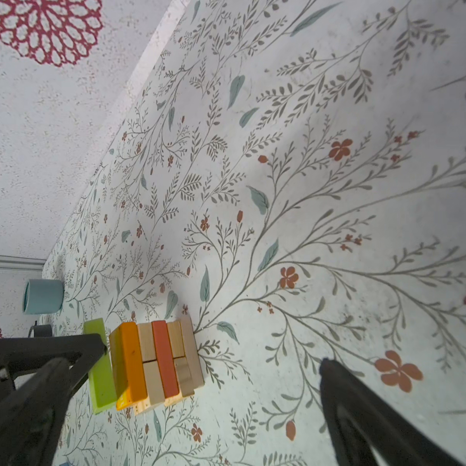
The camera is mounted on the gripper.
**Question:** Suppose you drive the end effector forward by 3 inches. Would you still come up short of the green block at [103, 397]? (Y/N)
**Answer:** N

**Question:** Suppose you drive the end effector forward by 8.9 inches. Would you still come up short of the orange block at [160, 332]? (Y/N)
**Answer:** N

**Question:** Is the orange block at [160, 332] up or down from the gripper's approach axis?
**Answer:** down

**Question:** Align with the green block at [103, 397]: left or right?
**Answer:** left

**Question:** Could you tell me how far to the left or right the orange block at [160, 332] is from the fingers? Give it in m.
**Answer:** 0.030 left

